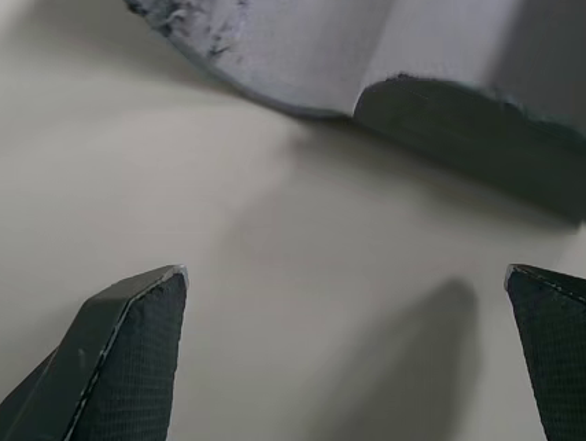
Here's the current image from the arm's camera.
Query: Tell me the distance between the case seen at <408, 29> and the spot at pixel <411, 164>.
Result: 2.9 cm.
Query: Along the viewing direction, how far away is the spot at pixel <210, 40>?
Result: 12.0 cm.
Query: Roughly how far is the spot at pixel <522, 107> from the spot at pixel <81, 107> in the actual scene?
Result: 8.9 cm.
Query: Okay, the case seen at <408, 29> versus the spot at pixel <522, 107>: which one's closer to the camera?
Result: The spot at pixel <522, 107>.
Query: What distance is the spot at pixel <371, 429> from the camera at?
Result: 9.8 cm.
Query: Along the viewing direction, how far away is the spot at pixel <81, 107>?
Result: 11.9 cm.
